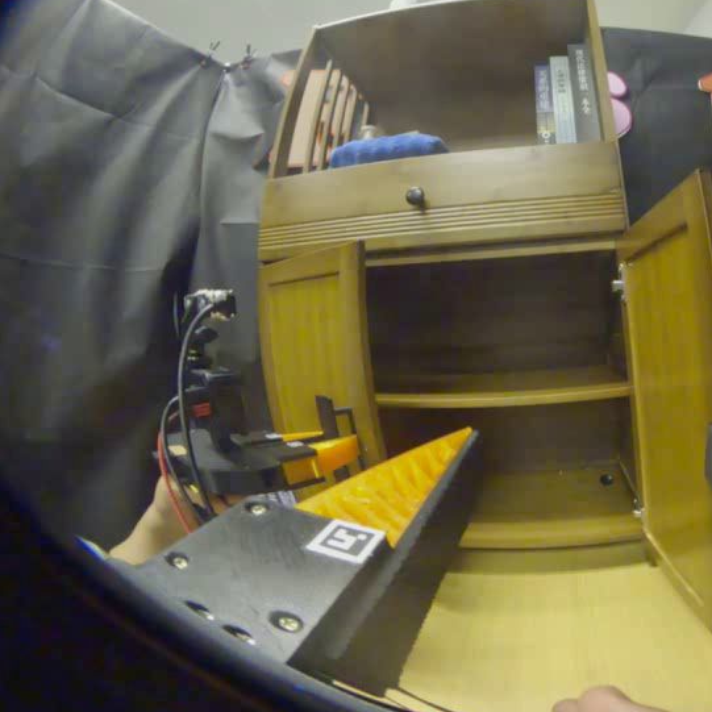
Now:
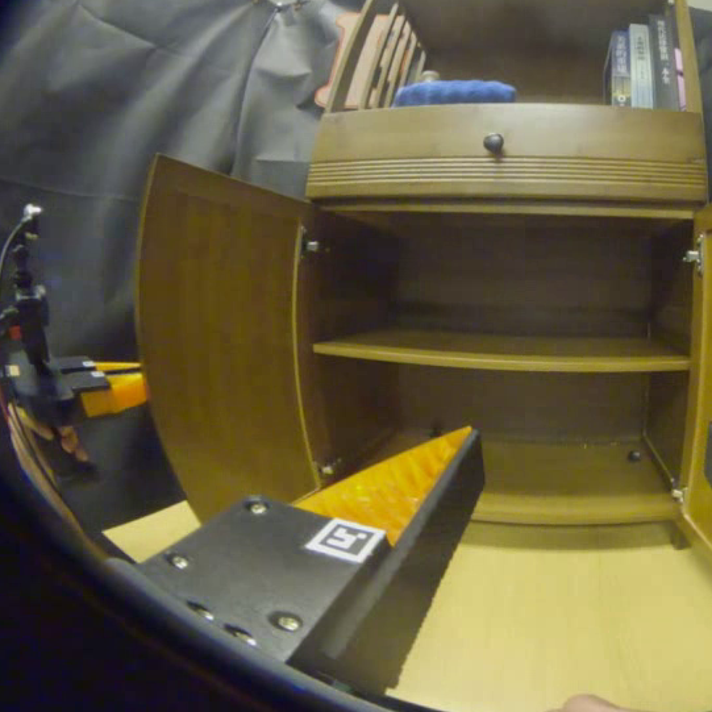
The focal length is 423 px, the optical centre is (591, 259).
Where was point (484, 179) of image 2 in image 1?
[413, 232]
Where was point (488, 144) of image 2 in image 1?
[411, 198]
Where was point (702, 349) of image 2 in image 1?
[635, 375]
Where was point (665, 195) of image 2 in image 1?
[585, 228]
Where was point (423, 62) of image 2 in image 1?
[366, 114]
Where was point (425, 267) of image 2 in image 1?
[387, 314]
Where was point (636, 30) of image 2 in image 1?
[556, 63]
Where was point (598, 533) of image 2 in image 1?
[575, 556]
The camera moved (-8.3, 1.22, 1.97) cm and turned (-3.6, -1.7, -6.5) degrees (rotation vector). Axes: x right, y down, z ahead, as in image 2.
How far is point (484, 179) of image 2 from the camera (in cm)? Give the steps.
In image 1: (413, 232)
Lens distortion: too large to triangulate
Depth by eye ≈ 51.6 cm
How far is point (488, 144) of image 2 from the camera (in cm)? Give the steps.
In image 1: (411, 198)
Lens distortion: too large to triangulate
Depth by eye ≈ 50.4 cm
